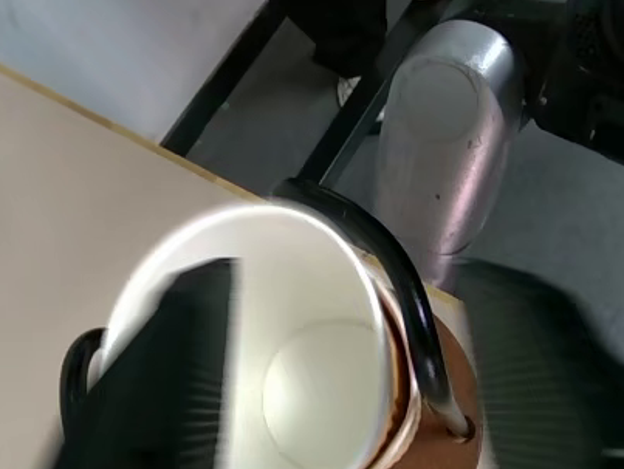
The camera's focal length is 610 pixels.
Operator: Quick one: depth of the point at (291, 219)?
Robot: Approx. 146 mm.
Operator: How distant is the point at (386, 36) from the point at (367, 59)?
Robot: Approx. 59 mm.
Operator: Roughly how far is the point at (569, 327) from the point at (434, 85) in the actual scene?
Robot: Approx. 333 mm.
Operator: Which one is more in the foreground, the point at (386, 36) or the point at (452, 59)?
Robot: The point at (452, 59).
